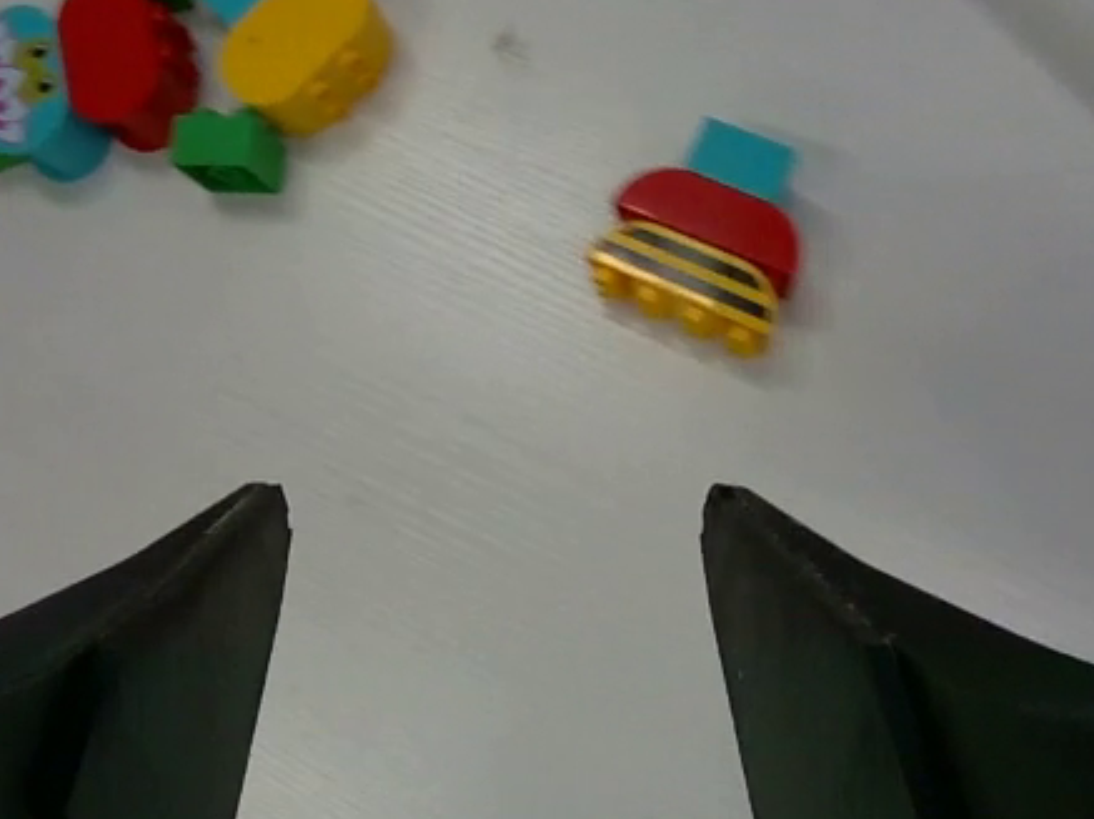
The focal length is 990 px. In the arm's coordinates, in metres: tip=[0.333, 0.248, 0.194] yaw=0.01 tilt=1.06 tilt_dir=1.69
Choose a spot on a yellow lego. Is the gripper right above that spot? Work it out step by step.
Yellow lego: pixel (306, 53)
Spot straight below the gripper: (613, 537)
Gap right in the image ≈ -0.101 m
Gap up in the image ≈ 0.170 m
Image right, in the arm's axes = (cos(yaw), sin(yaw)) = (cos(0.01), sin(0.01)) = (1.000, 0.010)
Image up, in the arm's axes = (-sin(yaw), cos(yaw)) = (-0.010, 1.000)
Move = gap right × image right + gap up × image up = -0.101 × (1.000, 0.010) + 0.170 × (-0.010, 1.000) = (-0.103, 0.169) m
Goal = tip + move = (0.333, 0.248) + (-0.103, 0.169) = (0.230, 0.417) m
Length of the move = √((-0.103)² + 0.169²) = 0.198 m
Lined up (within 0.02 m)? 0.198 ≥ 0.02, so no
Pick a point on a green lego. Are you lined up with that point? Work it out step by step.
Green lego: pixel (234, 154)
Spot straight below the gripper: (613, 537)
Gap right in the image ≈ -0.129 m
Gap up in the image ≈ 0.135 m
Image right, in the arm's axes = (cos(yaw), sin(yaw)) = (cos(0.01), sin(0.01)) = (1.000, 0.010)
Image up, in the arm's axes = (-sin(yaw), cos(yaw)) = (-0.010, 1.000)
Move = gap right × image right + gap up × image up = -0.129 × (1.000, 0.010) + 0.135 × (-0.010, 1.000) = (-0.130, 0.134) m
Goal = tip + move = (0.333, 0.248) + (-0.130, 0.134) = (0.203, 0.382) m
Length of the move = √((-0.130)² + 0.134²) = 0.187 m
Lined up (within 0.02 m)? 0.187 ≥ 0.02, so no
